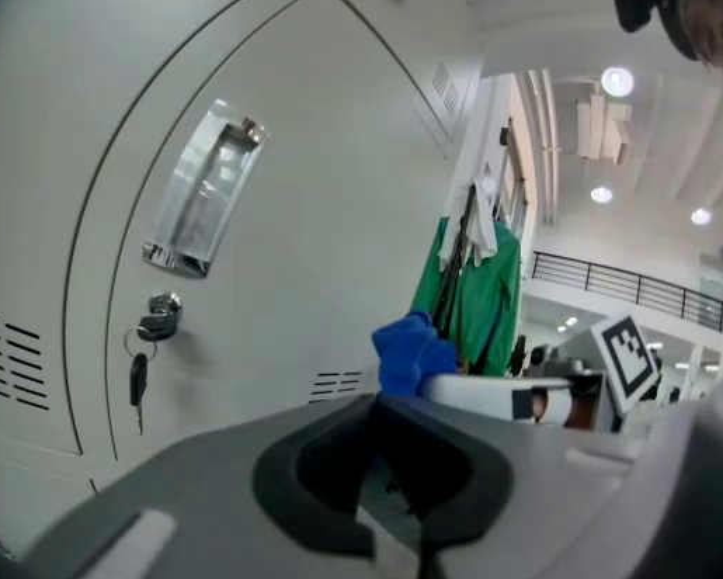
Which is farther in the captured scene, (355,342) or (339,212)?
(355,342)

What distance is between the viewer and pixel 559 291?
4.239 metres

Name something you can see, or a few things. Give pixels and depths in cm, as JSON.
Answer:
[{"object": "cloth", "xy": [409, 350], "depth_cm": 12.2}]

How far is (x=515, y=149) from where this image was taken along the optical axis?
320.5 cm

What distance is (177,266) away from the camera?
0.107m

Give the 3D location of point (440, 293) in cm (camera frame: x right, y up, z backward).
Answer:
(32.2, -1.4, -83.4)

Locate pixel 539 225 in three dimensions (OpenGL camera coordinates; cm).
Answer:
(533.8, 193.5, -506.8)

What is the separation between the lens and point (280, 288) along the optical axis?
15.9 centimetres

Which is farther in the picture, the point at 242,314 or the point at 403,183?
the point at 403,183

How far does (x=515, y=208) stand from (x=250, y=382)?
556.9 cm

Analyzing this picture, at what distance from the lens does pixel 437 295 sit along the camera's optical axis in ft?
2.749

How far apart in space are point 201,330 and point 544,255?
7.098 meters

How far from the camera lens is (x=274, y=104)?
0.115 m

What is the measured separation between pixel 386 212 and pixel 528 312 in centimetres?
720.3

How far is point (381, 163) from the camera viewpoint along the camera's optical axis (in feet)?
0.631

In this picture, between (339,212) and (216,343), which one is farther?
(339,212)

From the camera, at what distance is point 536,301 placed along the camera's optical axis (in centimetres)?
477.3

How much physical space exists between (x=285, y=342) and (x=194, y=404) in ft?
0.295
